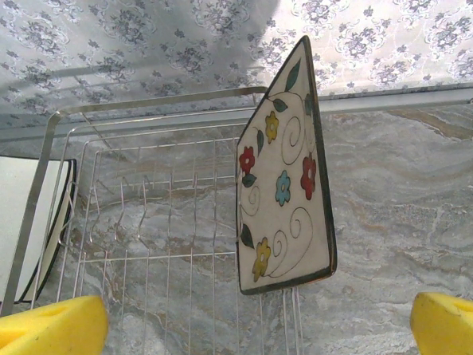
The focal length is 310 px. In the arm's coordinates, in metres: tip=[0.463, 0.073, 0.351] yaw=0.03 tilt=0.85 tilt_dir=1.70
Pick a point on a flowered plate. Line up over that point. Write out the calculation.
Flowered plate: pixel (283, 167)
Where the gripper would land: (289, 319)
Offset right in the image ~ 0.006 m
Offset up in the image ~ 0.141 m
Image right, in the arm's axes = (cos(yaw), sin(yaw)) = (cos(0.03), sin(0.03)) = (1.000, 0.030)
Image up, in the arm's axes = (-sin(yaw), cos(yaw)) = (-0.030, 1.000)
Move = offset right * image right + offset up * image up = 0.006 * (1.000, 0.030) + 0.141 * (-0.030, 1.000) = (0.002, 0.141) m
Target = tip + move = (0.463, 0.073) + (0.002, 0.141) = (0.465, 0.214) m
Distance to move = sqrt(0.002**2 + 0.141**2) = 0.141 m
Lined up already (within 0.02 m)? 0.141 >= 0.02, so no
